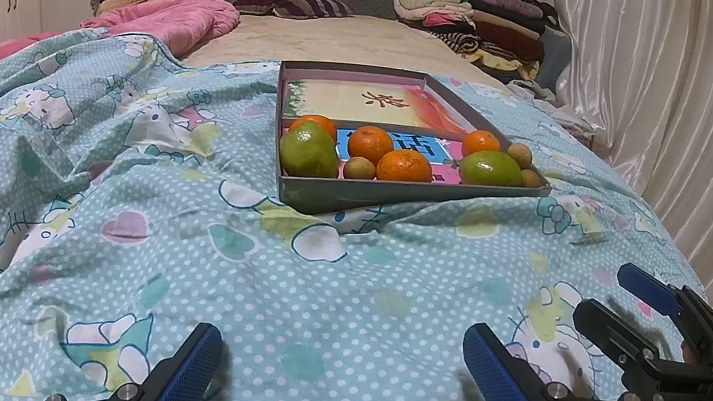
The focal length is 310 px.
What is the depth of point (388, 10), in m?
1.57
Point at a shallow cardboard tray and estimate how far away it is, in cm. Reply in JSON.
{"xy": [307, 195], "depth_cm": 18.3}
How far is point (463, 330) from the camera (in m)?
0.15
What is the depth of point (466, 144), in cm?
26.5
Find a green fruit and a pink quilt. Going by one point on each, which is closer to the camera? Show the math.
Green fruit: pixel (307, 152), depth ≈ 18.8 cm
Pink quilt: pixel (174, 10), depth ≈ 77.2 cm
Depths: 18.8 < 77.2
Closer: green fruit
